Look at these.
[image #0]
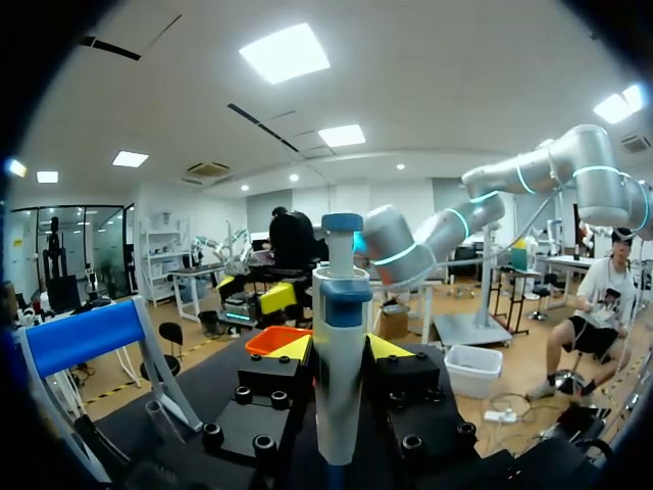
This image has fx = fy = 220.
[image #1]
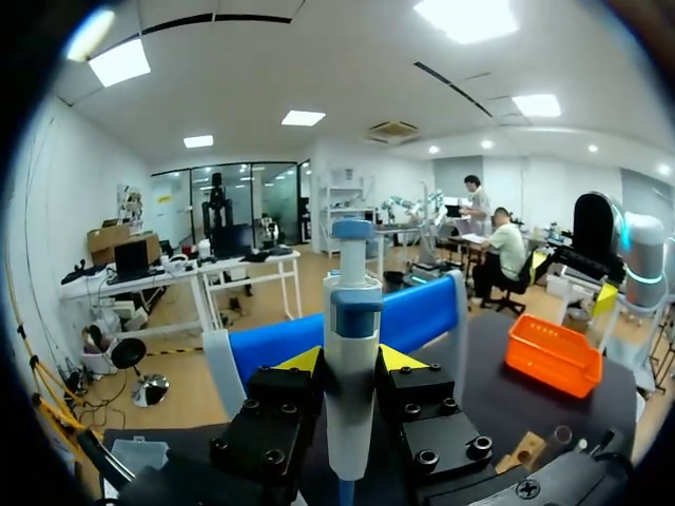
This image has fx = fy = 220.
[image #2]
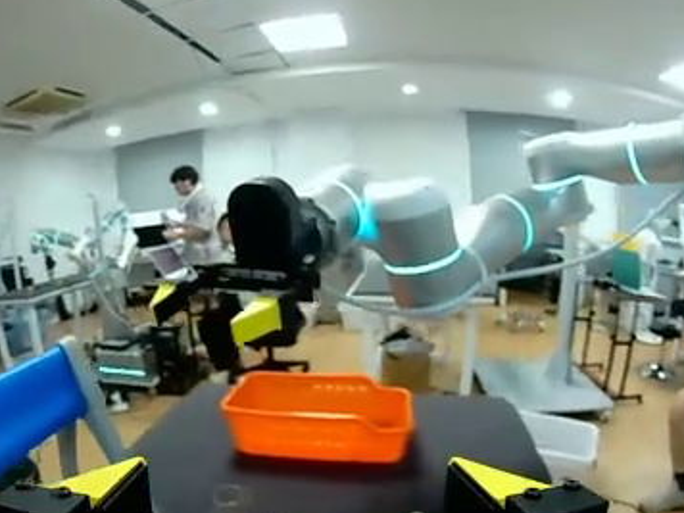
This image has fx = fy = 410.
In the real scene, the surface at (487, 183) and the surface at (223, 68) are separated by 3.60 m, point to point.
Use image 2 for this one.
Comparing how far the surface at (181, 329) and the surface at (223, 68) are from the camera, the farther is the surface at (223, 68).
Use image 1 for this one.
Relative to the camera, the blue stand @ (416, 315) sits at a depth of 0.23 m.
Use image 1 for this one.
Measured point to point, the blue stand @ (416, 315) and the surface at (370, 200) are 5.17 m apart.
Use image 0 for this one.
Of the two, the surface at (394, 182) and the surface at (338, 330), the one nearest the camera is the surface at (338, 330).
